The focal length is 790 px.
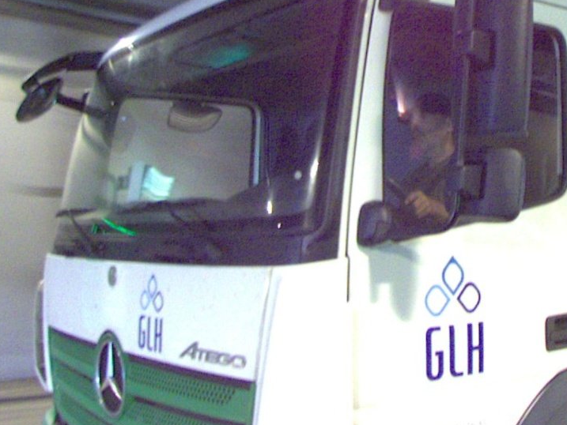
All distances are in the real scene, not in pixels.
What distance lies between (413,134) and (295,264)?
563 millimetres

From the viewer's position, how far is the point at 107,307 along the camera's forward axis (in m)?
3.85

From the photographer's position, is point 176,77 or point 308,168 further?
point 308,168

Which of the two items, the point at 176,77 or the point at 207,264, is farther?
the point at 176,77

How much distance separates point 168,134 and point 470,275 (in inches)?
85.6

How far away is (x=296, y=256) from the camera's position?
2.48m

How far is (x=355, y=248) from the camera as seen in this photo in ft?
7.73

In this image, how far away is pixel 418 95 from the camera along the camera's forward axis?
2.34 meters

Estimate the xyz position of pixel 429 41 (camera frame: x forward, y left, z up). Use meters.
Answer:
(2.44, -0.46, 0.51)

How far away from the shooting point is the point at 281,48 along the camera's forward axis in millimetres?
3163

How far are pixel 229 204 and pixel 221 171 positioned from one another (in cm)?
19

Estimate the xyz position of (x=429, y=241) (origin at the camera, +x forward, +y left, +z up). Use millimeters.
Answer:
(2416, -459, -86)

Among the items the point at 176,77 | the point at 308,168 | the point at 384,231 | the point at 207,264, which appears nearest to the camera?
the point at 384,231

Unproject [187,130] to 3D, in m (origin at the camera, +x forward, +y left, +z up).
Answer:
(4.29, 0.51, 0.42)

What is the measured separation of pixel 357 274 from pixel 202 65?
168cm

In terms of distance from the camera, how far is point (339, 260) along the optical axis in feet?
7.79

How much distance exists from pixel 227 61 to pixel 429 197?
1312 millimetres

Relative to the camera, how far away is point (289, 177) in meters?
4.60

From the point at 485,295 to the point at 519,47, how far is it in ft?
2.44

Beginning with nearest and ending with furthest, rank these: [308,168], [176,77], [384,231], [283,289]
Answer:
[384,231] → [283,289] → [176,77] → [308,168]

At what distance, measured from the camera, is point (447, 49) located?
2.46 m

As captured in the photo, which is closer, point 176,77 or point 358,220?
point 358,220

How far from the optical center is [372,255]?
2327mm
